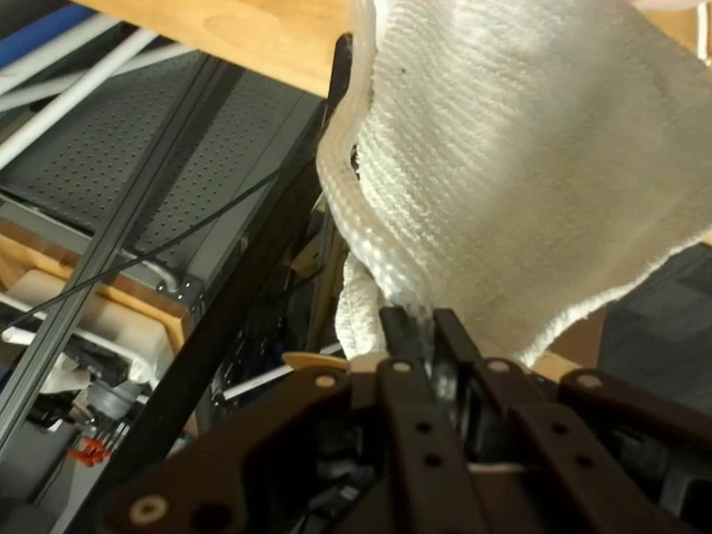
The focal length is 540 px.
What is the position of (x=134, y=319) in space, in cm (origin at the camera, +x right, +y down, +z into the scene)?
(-43.5, 10.3, 104.2)

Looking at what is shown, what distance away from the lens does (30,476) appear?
8.606 feet

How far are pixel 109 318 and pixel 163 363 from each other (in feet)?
0.472

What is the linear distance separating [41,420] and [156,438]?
1258 mm

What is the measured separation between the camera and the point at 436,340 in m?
0.158

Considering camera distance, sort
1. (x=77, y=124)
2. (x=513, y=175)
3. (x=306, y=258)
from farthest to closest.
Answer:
(x=306, y=258) > (x=77, y=124) > (x=513, y=175)

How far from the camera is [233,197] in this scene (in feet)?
3.997

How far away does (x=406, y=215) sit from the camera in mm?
193

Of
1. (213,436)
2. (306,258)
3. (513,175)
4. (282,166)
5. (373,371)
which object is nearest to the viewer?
(213,436)

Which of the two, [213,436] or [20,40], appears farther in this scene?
[20,40]

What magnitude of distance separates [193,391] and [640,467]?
0.283 metres

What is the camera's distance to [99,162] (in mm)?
1131

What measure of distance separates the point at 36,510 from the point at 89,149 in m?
2.217

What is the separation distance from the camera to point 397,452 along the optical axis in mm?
91

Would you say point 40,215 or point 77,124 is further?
point 77,124

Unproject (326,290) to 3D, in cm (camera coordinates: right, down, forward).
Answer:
(-8.9, 7.0, 163.4)

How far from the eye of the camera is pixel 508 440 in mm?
113

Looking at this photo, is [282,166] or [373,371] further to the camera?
[282,166]

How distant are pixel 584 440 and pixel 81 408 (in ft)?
4.586

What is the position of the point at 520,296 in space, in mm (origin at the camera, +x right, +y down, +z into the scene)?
(55, 10, 188)

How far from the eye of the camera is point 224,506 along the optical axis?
85 millimetres

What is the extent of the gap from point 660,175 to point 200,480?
0.613ft

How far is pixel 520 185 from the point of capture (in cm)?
20.1
